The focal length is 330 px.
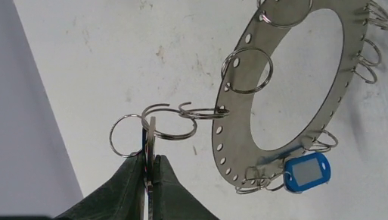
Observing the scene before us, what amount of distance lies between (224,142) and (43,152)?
1.969ft

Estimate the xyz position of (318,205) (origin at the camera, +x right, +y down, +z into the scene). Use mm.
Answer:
(117, 90, 318)

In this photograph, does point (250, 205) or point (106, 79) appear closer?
point (250, 205)

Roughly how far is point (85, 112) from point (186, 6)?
0.29 m

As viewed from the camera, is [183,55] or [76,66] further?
[76,66]

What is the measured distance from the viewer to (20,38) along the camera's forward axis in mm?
649

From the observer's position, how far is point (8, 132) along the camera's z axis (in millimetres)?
613

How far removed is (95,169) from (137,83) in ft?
0.77

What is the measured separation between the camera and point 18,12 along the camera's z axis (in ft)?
2.05

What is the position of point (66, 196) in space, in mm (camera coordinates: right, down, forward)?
(-279, 189, 682)

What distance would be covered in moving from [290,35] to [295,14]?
0.14m

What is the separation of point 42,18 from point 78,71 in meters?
0.13

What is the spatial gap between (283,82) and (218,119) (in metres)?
0.17

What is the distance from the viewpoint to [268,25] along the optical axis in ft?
0.49

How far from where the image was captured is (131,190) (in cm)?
9.7

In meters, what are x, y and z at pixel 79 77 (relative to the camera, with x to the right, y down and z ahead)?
(-0.192, -0.054, 0.537)

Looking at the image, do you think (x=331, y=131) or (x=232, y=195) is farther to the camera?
(x=232, y=195)

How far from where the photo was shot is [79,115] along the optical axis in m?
0.57

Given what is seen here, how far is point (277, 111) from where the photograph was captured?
319mm

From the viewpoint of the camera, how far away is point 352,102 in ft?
0.90

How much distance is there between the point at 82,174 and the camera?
2.064 feet

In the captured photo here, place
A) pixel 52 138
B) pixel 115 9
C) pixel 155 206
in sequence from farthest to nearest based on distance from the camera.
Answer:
pixel 52 138 → pixel 115 9 → pixel 155 206

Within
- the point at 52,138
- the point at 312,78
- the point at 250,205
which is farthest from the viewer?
the point at 52,138
